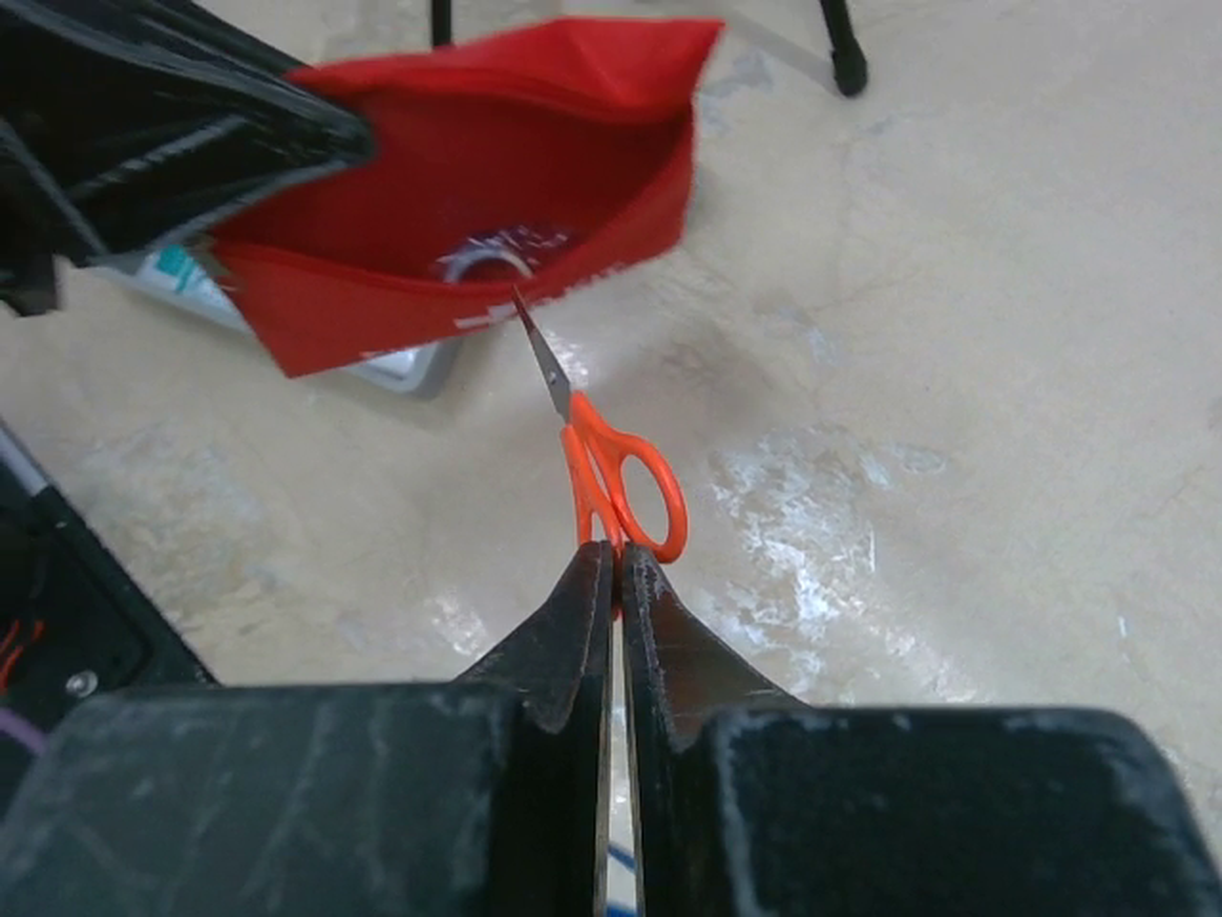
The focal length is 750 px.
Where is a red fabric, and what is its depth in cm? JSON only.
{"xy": [558, 123], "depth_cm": 22.6}
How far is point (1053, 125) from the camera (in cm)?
39.8
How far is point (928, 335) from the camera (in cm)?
38.3
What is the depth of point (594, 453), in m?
0.160
